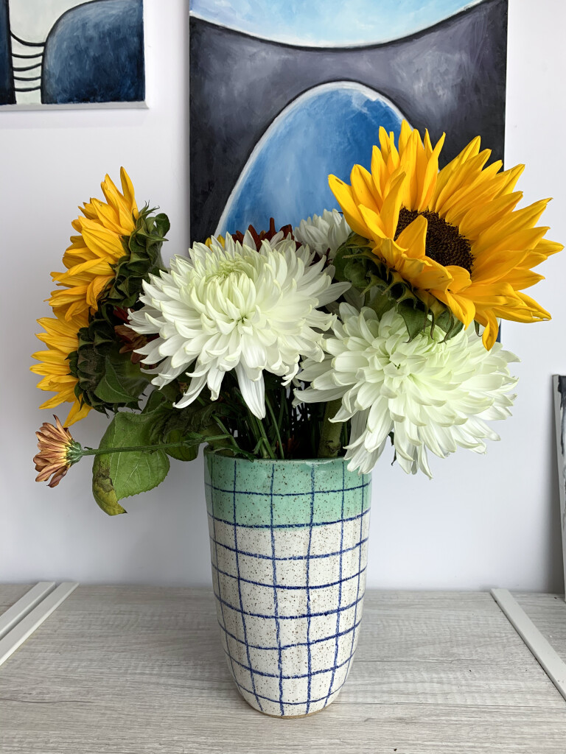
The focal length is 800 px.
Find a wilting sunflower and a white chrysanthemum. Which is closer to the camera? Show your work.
Wilting sunflower: at (94, 249), depth ≈ 68.9 cm
White chrysanthemum: at (409, 388), depth ≈ 61.9 cm
Depths: 61.9 < 68.9
Closer to the camera: white chrysanthemum
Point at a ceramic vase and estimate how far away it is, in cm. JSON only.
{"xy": [288, 576], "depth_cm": 68.7}
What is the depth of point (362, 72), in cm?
92.1
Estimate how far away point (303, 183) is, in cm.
93.1
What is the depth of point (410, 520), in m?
0.99
